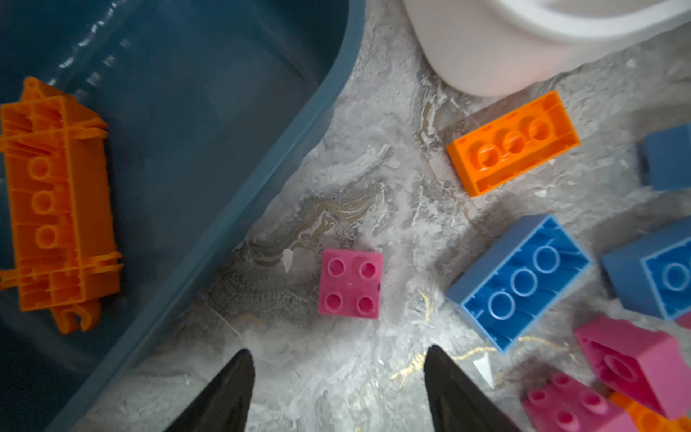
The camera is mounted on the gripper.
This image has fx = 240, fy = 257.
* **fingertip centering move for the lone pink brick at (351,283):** Right by 0.008 meters, up by 0.005 meters
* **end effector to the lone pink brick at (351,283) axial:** 0.037 meters
